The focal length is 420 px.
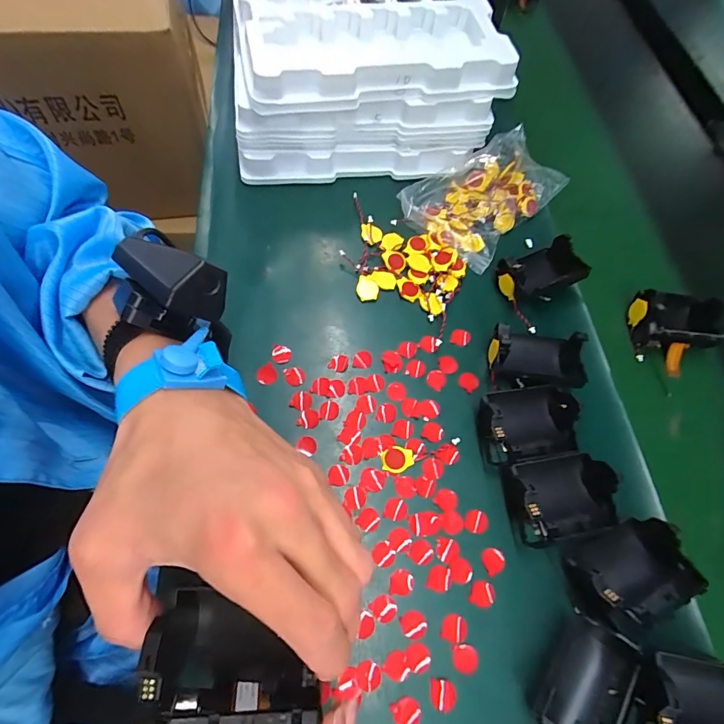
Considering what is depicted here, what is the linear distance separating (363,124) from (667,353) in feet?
1.167

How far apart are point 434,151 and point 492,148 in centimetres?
5.9

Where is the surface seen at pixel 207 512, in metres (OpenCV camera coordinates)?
(-0.056, 0.054, 0.153)

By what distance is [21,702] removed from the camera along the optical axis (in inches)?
9.85

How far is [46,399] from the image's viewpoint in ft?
0.933

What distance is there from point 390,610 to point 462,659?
0.172 feet

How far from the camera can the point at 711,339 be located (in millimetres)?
370

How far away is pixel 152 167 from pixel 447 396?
0.504 metres

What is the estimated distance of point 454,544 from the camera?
0.976ft

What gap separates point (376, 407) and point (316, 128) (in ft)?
0.888

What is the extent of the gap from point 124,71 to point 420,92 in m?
0.341

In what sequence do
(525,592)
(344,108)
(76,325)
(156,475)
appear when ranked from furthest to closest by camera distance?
(344,108), (525,592), (76,325), (156,475)

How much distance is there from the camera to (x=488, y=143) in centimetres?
42.6

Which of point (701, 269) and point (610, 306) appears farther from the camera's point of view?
point (701, 269)

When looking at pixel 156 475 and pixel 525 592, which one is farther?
pixel 525 592

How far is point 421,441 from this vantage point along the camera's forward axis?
330 mm

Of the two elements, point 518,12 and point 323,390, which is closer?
point 323,390

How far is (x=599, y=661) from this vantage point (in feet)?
0.885

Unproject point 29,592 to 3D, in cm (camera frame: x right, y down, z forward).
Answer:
(-18.8, 13.1, 23.9)

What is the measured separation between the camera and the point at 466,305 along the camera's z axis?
388 mm

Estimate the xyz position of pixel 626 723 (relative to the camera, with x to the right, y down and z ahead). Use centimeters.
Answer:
(15.8, 21.7, 25.4)

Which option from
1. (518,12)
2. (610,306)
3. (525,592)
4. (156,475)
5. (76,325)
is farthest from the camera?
(518,12)

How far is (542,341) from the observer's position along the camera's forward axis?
362 millimetres
